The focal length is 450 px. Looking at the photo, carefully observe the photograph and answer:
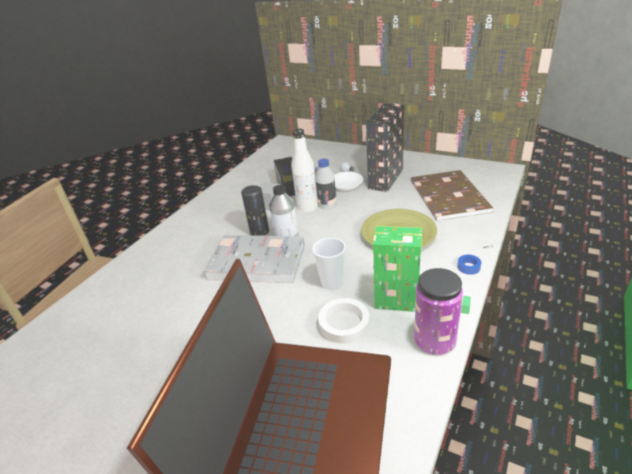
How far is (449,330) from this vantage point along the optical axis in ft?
2.58

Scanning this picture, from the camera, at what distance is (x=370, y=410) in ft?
2.41

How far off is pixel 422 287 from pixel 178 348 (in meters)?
0.50

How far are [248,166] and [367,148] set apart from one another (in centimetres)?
47.5

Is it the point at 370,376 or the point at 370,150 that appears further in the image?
the point at 370,150

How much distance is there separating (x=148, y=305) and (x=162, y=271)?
4.71 inches

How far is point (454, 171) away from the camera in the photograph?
1.36 meters

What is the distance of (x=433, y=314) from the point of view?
76.5cm

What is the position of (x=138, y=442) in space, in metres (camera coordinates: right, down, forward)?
(-0.201, 0.234, 0.508)

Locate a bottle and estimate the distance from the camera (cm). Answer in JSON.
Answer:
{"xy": [283, 213], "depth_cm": 110.3}

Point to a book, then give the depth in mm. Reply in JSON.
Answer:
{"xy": [450, 195], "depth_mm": 1245}

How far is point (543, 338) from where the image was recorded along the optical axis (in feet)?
6.38

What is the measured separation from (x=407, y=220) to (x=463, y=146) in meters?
0.42

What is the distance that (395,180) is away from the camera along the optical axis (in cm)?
136.5

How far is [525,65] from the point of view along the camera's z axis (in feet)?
4.00

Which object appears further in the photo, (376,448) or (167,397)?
(376,448)

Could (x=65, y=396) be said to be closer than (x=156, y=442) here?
No

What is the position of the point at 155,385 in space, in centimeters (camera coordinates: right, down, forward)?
(-29.8, 27.6, 83.0)

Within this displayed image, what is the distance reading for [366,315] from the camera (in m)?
0.89
